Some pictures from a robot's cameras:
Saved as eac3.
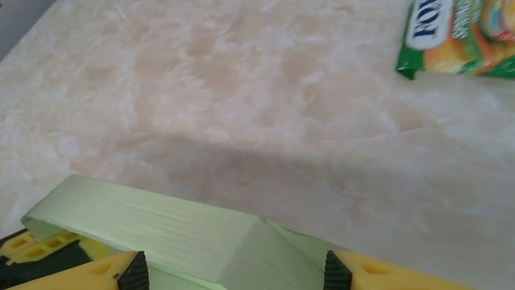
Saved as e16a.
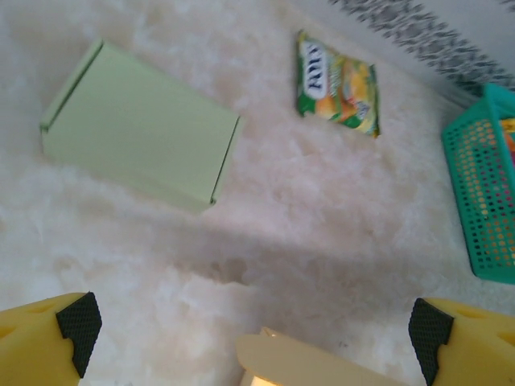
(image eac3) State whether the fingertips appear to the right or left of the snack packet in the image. Left
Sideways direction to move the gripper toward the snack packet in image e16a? Right
